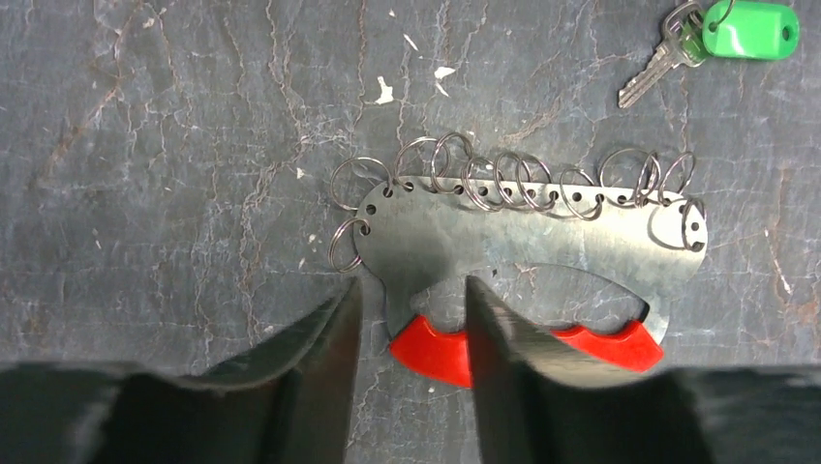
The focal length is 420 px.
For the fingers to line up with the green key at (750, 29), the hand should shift 14.0 cm to the right.
